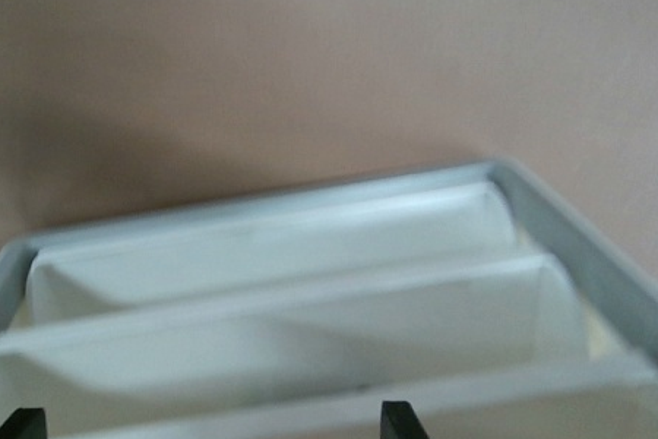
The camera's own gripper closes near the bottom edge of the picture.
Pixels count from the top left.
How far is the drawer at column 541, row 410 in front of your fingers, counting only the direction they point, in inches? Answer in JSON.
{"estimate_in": 0.7}
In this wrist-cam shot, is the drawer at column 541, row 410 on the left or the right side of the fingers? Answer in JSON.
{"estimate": "right"}
